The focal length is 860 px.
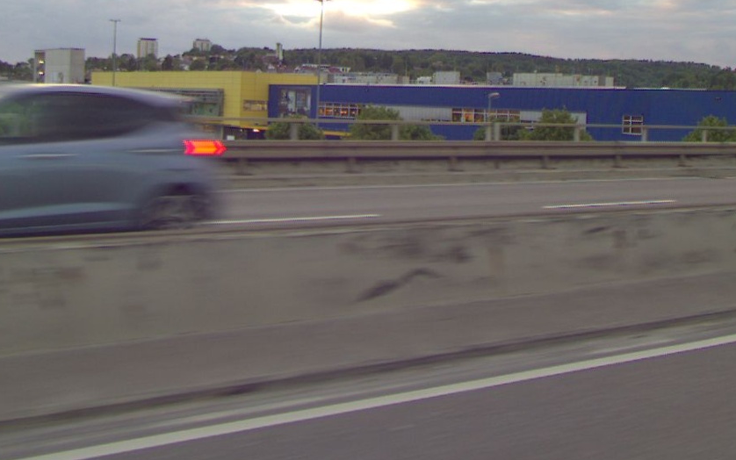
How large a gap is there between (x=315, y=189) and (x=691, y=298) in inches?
146

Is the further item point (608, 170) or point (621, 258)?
point (608, 170)

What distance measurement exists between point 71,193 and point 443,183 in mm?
10413

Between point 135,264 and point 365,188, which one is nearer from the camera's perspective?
point 135,264

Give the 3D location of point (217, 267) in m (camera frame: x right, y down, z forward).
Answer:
(-0.95, 0.22, 5.46)

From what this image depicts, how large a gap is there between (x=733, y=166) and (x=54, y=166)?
64.4ft

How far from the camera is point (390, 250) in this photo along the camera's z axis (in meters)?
6.19

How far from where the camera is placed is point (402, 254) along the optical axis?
6.23 meters

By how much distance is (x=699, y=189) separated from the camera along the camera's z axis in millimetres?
17206

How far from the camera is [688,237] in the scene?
7.90 m

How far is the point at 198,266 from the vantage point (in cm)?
536

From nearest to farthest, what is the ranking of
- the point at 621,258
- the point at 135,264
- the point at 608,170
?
the point at 135,264 < the point at 621,258 < the point at 608,170

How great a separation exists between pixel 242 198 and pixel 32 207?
1.95 m

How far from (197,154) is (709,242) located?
4.79 m

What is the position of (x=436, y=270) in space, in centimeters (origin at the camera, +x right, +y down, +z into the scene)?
(50, 28, 634)

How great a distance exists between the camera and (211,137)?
819cm

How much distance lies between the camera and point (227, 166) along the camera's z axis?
8168 mm

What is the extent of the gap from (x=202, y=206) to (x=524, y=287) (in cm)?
310

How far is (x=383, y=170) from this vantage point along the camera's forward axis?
17.4 meters

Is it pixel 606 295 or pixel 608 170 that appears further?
pixel 608 170

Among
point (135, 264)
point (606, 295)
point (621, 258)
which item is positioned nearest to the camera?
point (135, 264)

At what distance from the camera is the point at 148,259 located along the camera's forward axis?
5280mm

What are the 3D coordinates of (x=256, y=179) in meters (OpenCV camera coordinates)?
(-1.09, -0.47, 8.35)
